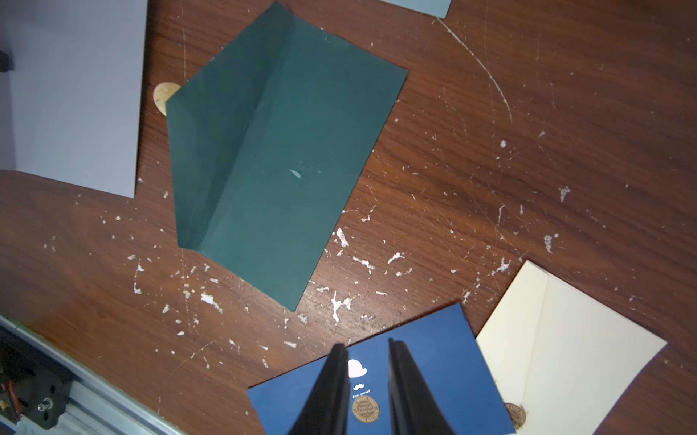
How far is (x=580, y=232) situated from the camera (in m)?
0.199

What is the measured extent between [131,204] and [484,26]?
1.252 ft

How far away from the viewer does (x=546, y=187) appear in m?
0.203

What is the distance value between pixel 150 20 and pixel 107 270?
0.253m

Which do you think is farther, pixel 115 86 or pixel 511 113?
pixel 115 86

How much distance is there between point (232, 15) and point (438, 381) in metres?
0.380

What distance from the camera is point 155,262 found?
0.252 meters

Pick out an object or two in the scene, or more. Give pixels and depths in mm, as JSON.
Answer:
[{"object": "round gold seal", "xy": [364, 410], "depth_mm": 219}, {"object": "navy blue paper envelope", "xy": [452, 376], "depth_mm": 207}]

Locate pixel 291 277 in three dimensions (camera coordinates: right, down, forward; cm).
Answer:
(-6.0, 5.3, 23.0)

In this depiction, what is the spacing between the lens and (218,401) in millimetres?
240

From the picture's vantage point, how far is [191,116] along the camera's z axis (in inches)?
7.67

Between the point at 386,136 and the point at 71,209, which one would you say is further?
the point at 71,209

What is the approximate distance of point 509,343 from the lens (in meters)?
0.204

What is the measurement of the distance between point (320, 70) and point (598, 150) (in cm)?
24.6

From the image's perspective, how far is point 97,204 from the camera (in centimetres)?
26.3

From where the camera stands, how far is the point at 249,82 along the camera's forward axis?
0.218 meters

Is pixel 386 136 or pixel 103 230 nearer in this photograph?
pixel 386 136

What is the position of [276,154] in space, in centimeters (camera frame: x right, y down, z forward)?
(-7.5, -5.6, 23.2)
